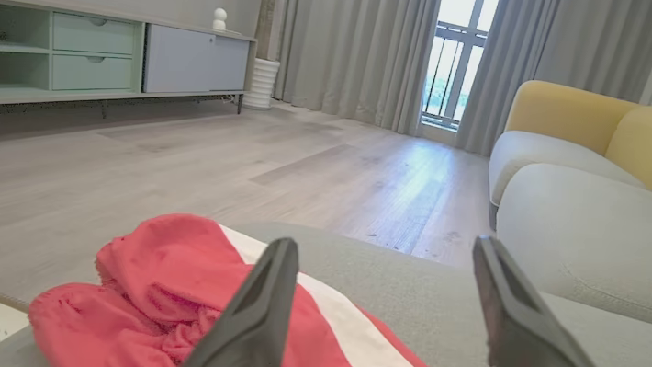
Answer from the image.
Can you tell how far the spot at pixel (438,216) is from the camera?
185 cm from the camera.
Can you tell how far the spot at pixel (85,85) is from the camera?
196 cm from the camera.
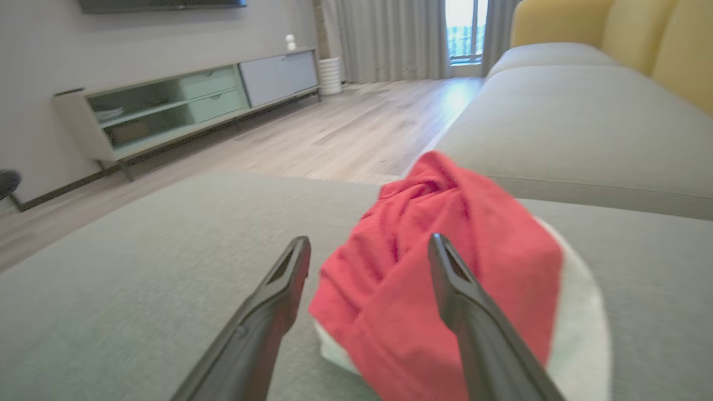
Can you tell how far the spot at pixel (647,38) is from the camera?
109 cm from the camera.
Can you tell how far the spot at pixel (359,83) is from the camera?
385 cm from the camera.
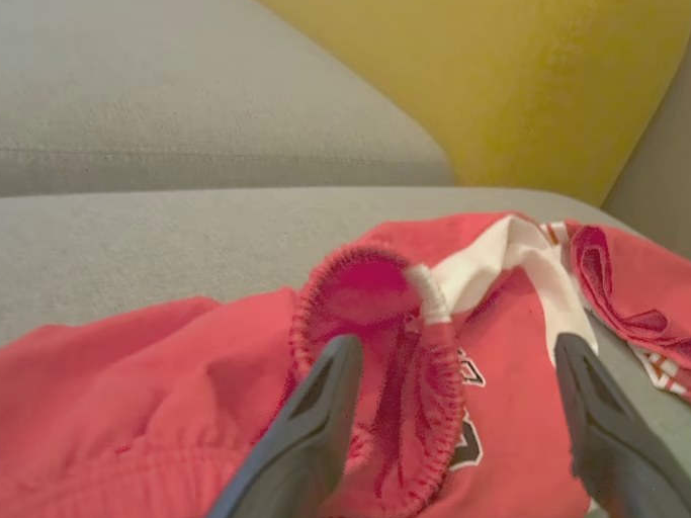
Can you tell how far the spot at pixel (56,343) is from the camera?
15 cm from the camera.
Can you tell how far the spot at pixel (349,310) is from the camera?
15 cm from the camera.
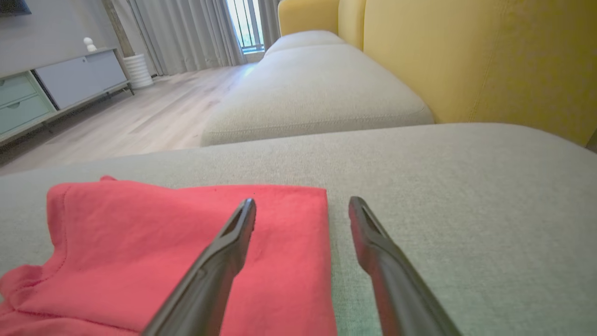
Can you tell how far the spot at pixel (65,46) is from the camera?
209 cm from the camera.
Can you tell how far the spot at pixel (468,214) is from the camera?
19 cm from the camera.
